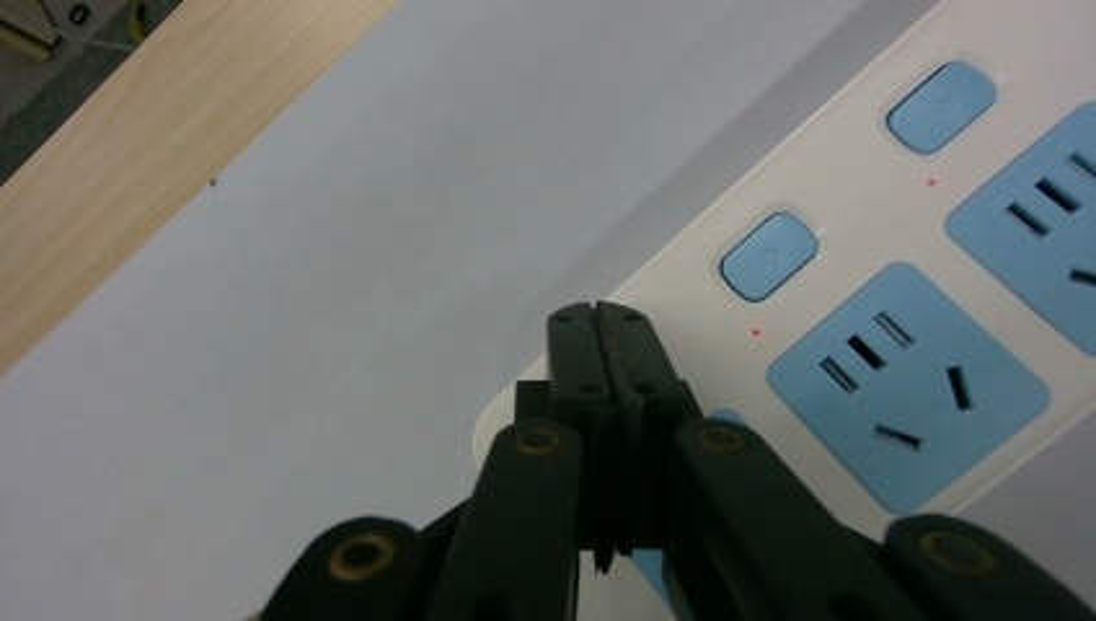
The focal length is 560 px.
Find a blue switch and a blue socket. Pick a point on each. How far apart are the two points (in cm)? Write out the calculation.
Blue switch: at (769, 254), depth ≈ 11.0 cm
Blue socket: at (908, 386), depth ≈ 10.1 cm
Gap in the image plane ≈ 3.3 cm
Depth gap = 11.0 - 10.1 = 0.9 cm
Straight-line distance = √(gap in the image plane² + depth gap²) = √(3.3² + 0.9²) = 3.4 cm
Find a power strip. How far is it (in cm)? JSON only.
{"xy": [831, 195], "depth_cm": 10.9}
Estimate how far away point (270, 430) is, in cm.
16.9
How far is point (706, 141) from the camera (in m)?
0.147
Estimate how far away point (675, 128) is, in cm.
15.0
